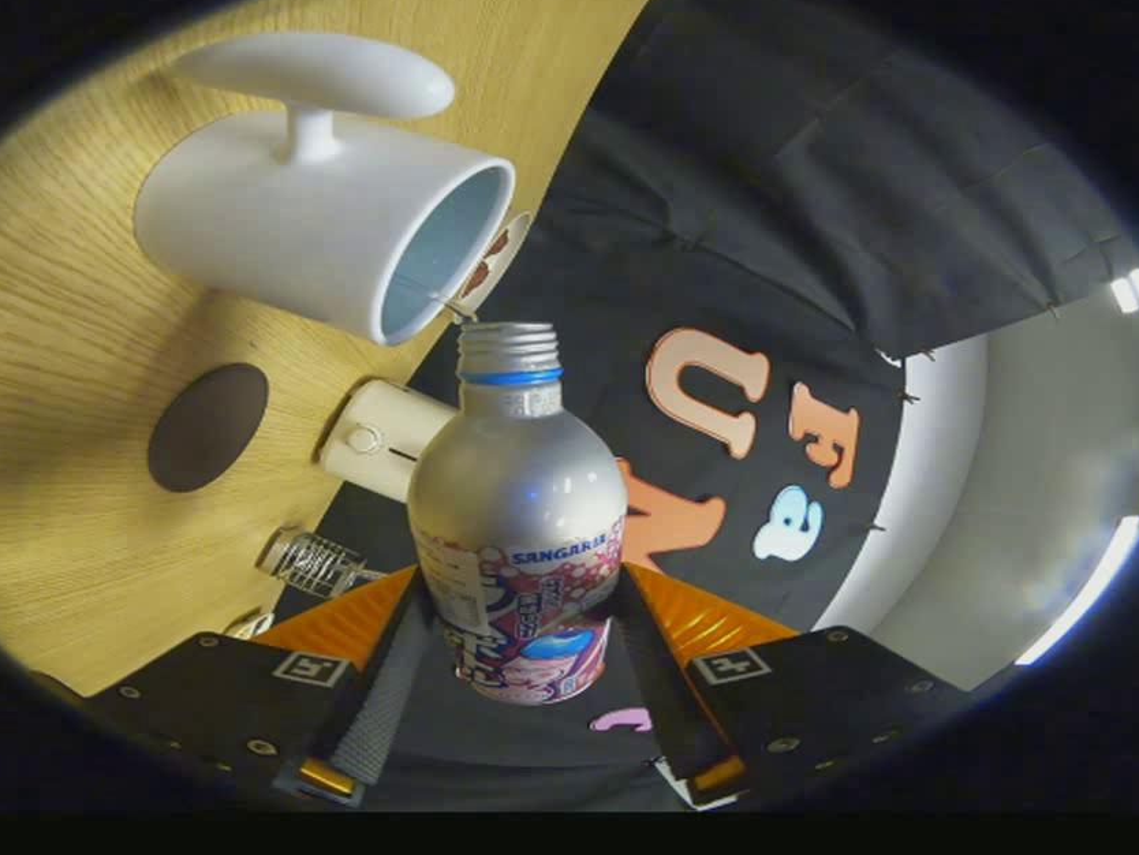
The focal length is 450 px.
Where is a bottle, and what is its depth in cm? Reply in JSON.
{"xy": [519, 485], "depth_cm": 10.4}
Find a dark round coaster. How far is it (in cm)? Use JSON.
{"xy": [204, 430], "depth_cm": 19.7}
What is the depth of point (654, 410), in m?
0.836
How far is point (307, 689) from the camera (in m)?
0.063
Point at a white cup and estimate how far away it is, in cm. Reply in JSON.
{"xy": [318, 212], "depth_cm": 8.4}
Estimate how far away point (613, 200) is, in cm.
81.6
